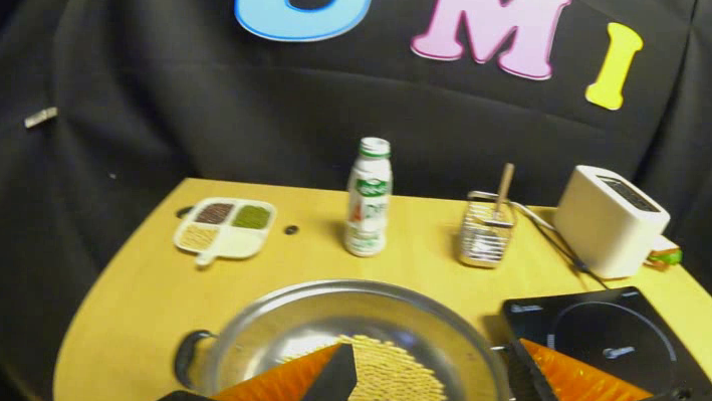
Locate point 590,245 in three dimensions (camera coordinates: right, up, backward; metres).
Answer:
(0.421, -0.097, -0.465)

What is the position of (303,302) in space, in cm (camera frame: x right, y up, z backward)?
(-6.5, -13.1, -35.3)

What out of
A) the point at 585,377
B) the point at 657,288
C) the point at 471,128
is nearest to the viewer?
the point at 585,377

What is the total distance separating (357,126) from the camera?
717 mm

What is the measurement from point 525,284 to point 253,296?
42.0cm

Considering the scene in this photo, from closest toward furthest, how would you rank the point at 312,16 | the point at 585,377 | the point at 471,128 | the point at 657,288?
the point at 585,377 < the point at 657,288 < the point at 312,16 < the point at 471,128

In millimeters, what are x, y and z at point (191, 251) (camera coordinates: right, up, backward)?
(-272, -91, -469)

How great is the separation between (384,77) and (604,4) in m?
0.67

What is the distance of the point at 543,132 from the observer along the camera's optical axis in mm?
727

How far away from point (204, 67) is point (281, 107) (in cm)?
22.1

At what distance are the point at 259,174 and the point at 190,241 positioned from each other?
315 millimetres

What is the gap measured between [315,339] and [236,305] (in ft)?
0.42

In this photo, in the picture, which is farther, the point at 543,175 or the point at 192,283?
the point at 543,175

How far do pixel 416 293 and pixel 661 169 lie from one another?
3.335 ft

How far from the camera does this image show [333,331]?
0.35m

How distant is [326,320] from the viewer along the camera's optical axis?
0.36m

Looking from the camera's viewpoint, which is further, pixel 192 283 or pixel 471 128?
pixel 471 128

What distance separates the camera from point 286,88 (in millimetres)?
664

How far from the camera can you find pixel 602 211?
447 millimetres

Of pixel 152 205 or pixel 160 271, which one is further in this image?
pixel 152 205

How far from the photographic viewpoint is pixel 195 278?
0.43 m

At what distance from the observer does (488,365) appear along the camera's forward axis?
26.4cm

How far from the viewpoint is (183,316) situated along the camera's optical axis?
0.36 m
